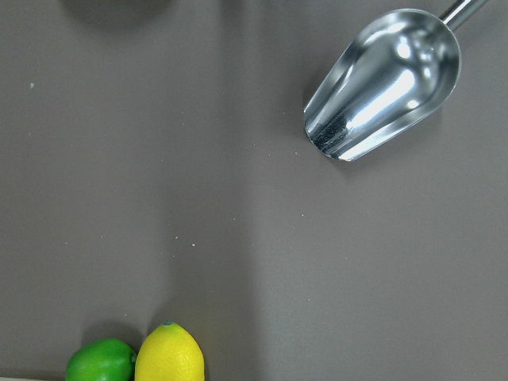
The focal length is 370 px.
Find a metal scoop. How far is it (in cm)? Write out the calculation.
Position in the image: (382, 83)
Endpoints: (360, 32), (437, 109)
Apparent span = √((437 - 360)² + (109 - 32)²) = 109 px
Real span ≈ 9.8 cm
Depth = focal length · real span / apparent span = 370 · 9.8 / 109 = 33.3 cm
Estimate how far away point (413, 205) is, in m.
0.36
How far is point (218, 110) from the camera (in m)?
0.38
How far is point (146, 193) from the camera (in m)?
0.39
